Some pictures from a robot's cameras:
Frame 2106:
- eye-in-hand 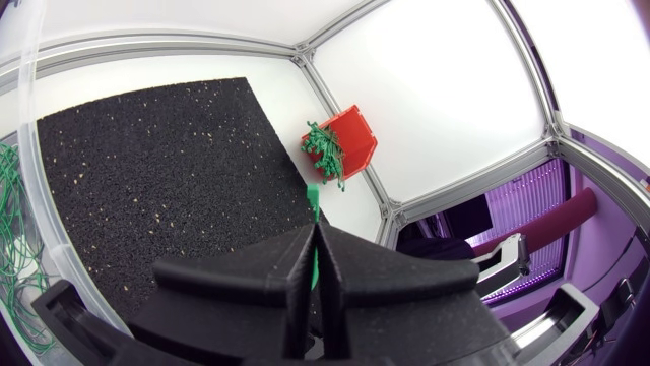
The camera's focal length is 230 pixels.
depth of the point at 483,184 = 0.667 meters.
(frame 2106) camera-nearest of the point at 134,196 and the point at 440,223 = The point at 134,196.
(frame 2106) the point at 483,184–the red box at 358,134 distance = 0.503 meters.
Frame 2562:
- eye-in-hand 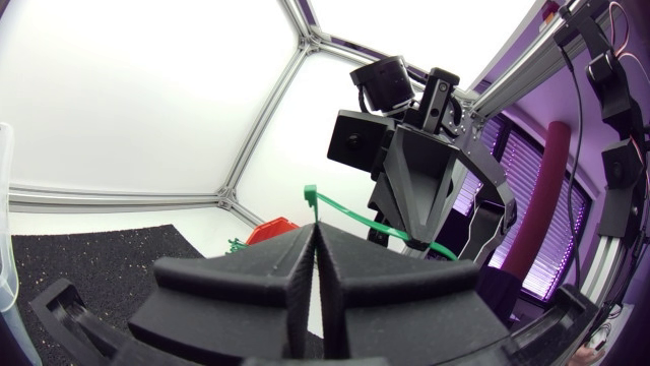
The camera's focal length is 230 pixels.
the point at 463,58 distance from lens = 0.514 meters.
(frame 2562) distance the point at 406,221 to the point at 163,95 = 0.581 meters.
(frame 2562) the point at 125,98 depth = 0.360 meters.
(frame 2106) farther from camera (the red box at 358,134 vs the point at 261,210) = The red box at 358,134.
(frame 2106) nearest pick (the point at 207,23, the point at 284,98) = The point at 207,23.
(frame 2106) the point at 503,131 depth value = 0.605 meters.
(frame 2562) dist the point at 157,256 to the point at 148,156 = 0.275 meters.
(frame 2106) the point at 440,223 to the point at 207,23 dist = 2.062 meters.
